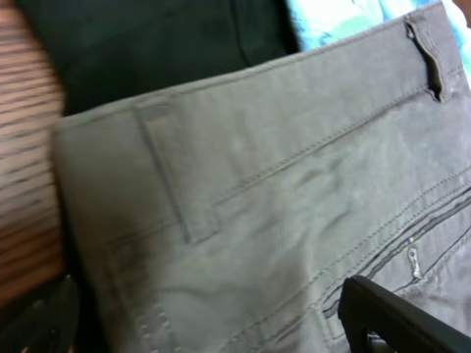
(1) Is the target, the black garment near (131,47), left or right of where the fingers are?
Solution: Left
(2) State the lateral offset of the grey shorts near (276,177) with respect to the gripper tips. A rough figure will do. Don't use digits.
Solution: Right: one inch
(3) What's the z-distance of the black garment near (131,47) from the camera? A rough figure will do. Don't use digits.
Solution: Four inches
